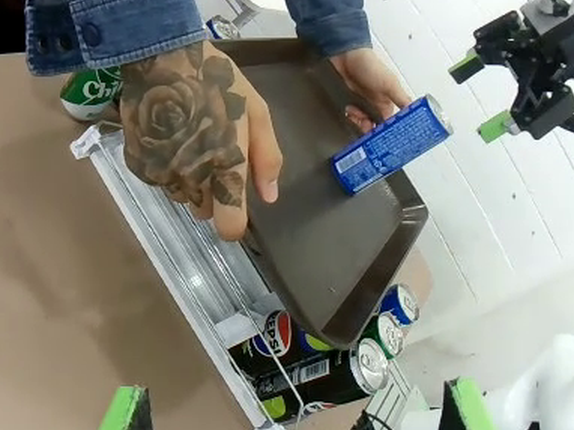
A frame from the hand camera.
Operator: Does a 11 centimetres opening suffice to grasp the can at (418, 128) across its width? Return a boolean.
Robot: true
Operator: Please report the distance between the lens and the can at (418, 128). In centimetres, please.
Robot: 52.1
